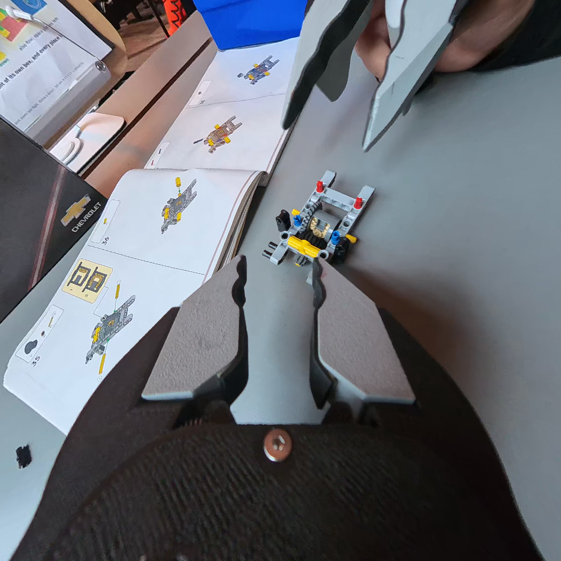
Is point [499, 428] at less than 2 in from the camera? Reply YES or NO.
NO
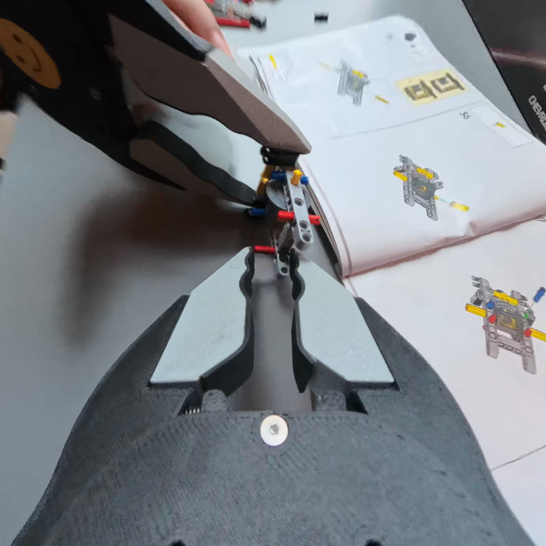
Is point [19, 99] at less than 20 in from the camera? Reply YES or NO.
YES
